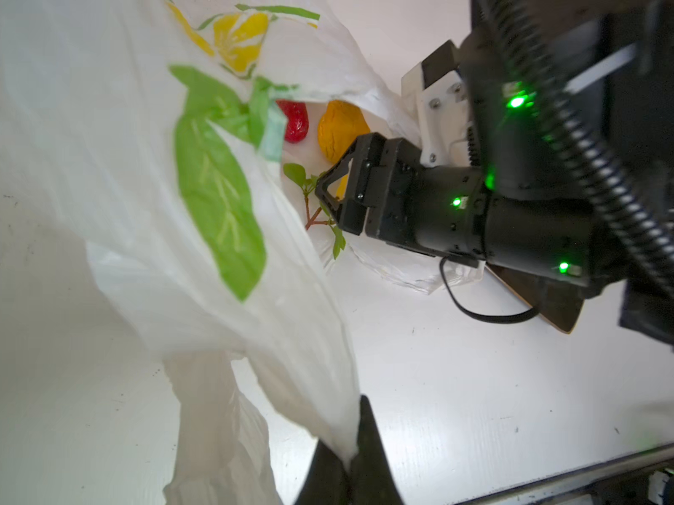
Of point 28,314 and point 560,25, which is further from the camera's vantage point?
point 28,314

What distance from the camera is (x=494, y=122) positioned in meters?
0.10

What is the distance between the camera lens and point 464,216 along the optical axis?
0.16 meters

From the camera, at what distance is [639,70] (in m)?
0.07

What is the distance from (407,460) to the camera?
283mm

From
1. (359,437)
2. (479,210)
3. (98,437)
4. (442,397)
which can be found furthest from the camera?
(442,397)

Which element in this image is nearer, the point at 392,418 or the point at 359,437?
the point at 359,437

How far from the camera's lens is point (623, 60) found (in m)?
0.07

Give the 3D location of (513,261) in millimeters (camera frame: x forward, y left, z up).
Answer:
(142, -93, -5)

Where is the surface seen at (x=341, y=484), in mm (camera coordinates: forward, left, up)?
(62, -1, -48)

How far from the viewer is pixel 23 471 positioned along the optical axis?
0.24 meters

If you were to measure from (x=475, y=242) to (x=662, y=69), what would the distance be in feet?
0.31

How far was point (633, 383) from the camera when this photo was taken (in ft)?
1.14

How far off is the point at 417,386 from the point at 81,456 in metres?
0.31

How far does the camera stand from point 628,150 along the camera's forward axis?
0.282ft

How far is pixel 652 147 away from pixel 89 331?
0.39 metres

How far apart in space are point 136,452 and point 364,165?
0.29 metres
